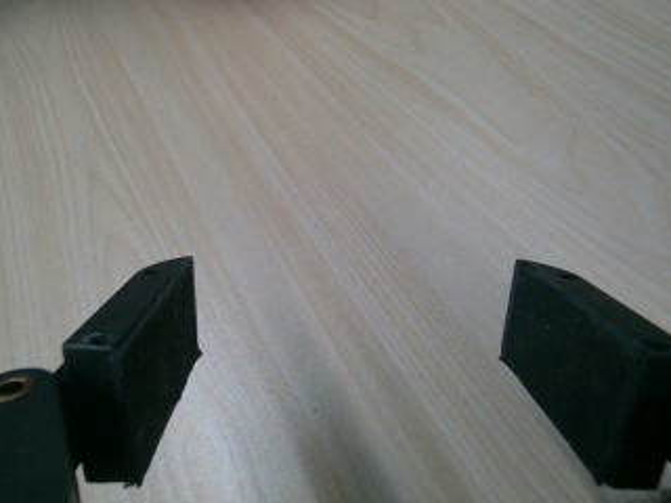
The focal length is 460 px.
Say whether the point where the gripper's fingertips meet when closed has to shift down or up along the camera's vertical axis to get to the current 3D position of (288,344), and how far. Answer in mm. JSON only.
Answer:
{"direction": "down", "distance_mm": 25}

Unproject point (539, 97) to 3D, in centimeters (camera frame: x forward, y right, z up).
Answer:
(19.7, 8.6, 6.5)

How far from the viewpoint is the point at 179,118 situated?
0.732 feet

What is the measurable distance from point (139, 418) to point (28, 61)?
0.979ft

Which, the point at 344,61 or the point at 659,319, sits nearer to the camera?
the point at 659,319

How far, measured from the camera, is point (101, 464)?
66 mm

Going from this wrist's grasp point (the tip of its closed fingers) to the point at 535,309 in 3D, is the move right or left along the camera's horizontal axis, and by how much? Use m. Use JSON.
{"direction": "right", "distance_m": 0.037}

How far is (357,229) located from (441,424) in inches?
2.93

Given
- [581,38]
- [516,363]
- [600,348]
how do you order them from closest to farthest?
[600,348] < [516,363] < [581,38]

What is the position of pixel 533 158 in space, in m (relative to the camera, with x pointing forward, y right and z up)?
(0.181, 0.076, 0.036)

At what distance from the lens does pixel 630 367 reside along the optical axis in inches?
2.69

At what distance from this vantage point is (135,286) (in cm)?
8.3

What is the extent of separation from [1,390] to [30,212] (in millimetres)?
177

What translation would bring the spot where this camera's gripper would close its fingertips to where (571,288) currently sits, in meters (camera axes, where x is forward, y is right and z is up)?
(-0.028, 0.041, 0.000)

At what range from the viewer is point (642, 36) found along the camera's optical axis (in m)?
0.208

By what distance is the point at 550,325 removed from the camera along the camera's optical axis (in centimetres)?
8.7

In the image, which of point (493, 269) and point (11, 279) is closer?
point (493, 269)

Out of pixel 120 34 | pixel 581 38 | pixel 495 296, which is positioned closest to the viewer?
pixel 495 296

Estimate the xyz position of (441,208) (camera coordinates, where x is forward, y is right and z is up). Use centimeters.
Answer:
(17.4, 3.9, 1.6)

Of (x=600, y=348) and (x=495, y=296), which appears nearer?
(x=600, y=348)

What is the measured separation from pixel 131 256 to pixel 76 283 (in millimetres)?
24

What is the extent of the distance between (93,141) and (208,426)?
0.529 feet

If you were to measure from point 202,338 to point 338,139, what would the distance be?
0.336 ft

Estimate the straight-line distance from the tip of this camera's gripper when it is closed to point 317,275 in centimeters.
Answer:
5.4

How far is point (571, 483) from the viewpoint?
12.3 cm

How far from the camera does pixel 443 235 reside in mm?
168

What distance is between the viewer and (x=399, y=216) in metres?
0.175
